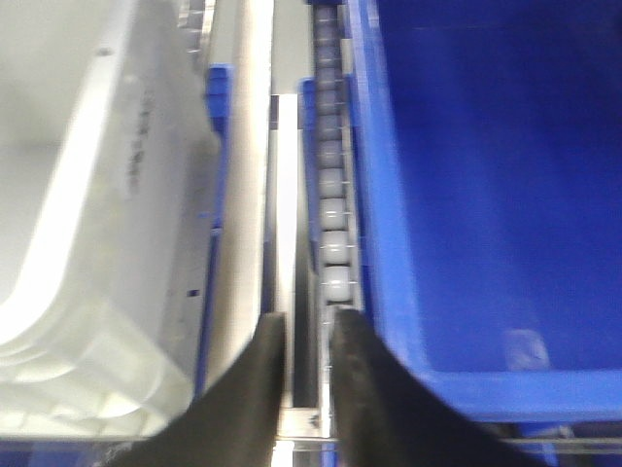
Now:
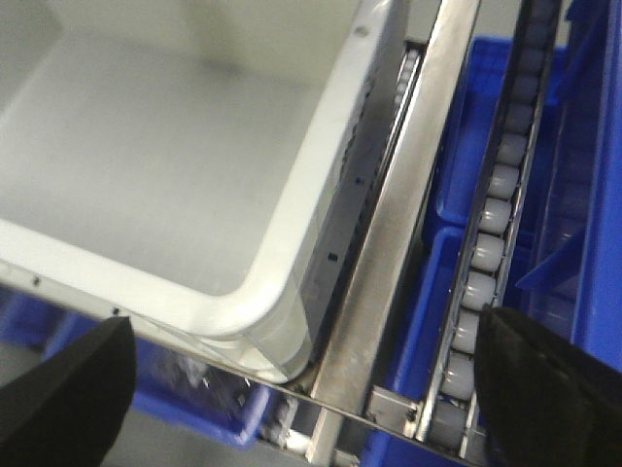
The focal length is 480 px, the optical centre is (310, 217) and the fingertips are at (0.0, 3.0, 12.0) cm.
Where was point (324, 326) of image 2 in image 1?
[199, 361]
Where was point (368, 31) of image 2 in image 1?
[112, 52]
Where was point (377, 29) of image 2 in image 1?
[119, 46]
